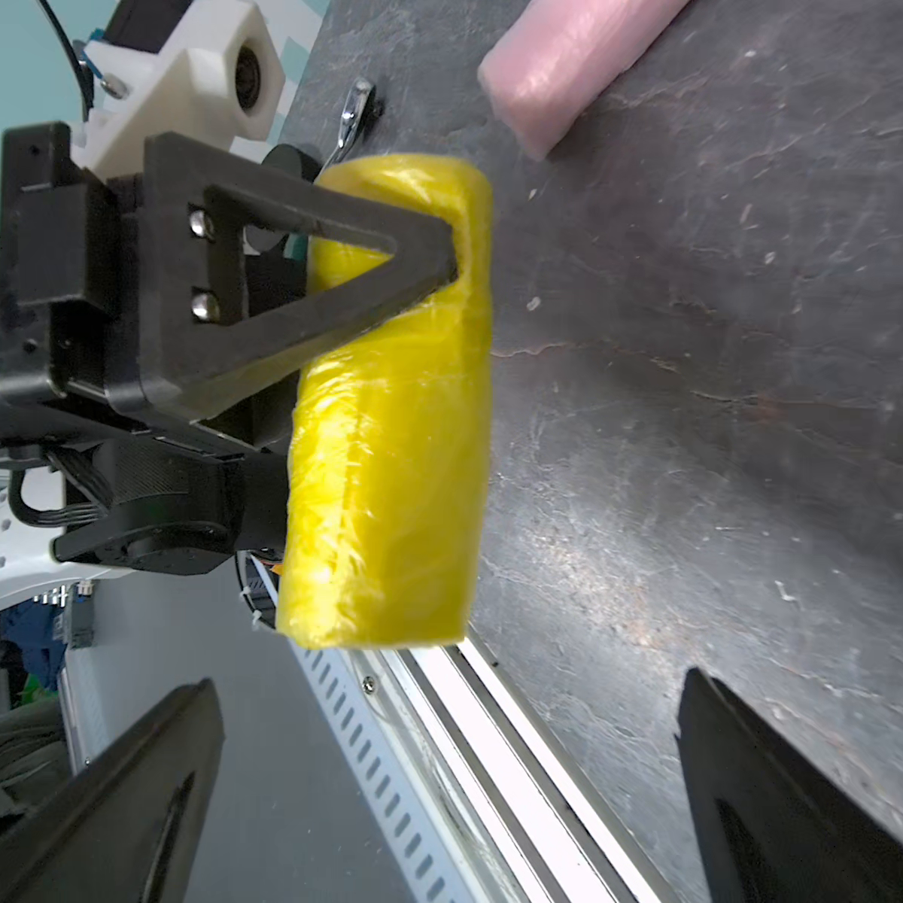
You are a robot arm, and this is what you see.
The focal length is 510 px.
**Question:** The yellow roll @ column 394, row 399 is on the left or the right of the end effector? Answer in a sentence.
**Answer:** Measured against the claw, the yellow roll @ column 394, row 399 lies left.

**Question:** Checking alignment with the pale pink roll @ column 570, row 42: does the arm go left or right? Answer in a sentence.
**Answer:** To grasp the pale pink roll @ column 570, row 42, the jaws have to slide right.

**Question:** Along the hand's up/down axis, how far is the yellow roll @ column 394, row 399 from the gripper's pointing line? Use centimeters. Round it. Answer in a sentence.
**Answer:** To bring the jaws onto the yellow roll @ column 394, row 399 vertically in the wrist view, the gripper should travel 4 cm up.

**Question:** How much reach is still needed along the approach axis to get level with the yellow roll @ column 394, row 399? Use centimeters. Round it. Answer in a sentence.
**Answer:** In the gripper's forward direction, the gap from the tips to the yellow roll @ column 394, row 399 measures 6 cm.

**Question:** What's the forward offset of the pale pink roll @ column 570, row 42 from the fingertips along the tool axis? Use centimeters. Round it. Answer in a sentence.
**Answer:** The approach depth from the fingertips to the pale pink roll @ column 570, row 42 is about 22 cm.

